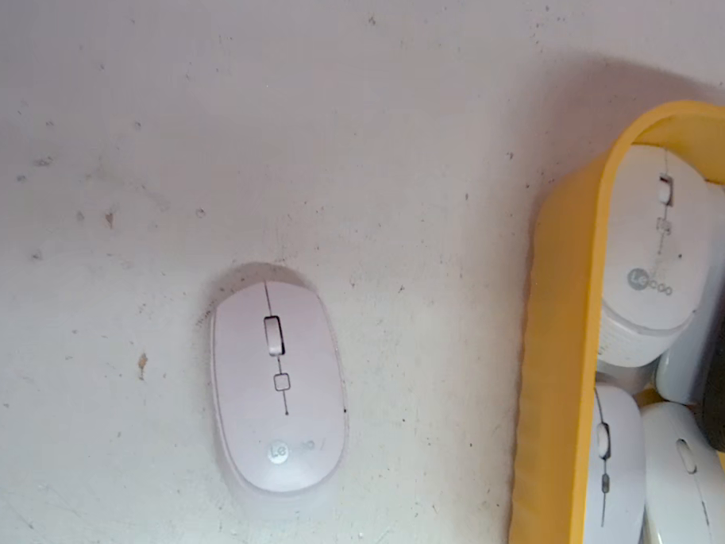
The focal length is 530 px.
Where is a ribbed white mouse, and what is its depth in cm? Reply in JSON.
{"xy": [617, 457], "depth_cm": 25.4}
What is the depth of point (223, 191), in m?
0.250
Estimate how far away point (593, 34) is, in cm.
29.5
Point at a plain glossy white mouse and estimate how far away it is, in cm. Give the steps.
Pixel: (278, 387)
Endpoints: (214, 398), (341, 378)
Span in pixels = √((341 - 214)² + (398 - 378)²) = 129 px
Physical span ≈ 5.5 cm
Distance from the camera = focal length · physical span / span in pixels = 530 · 5.5 / 129 = 22.6 cm
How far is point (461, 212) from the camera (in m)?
0.276
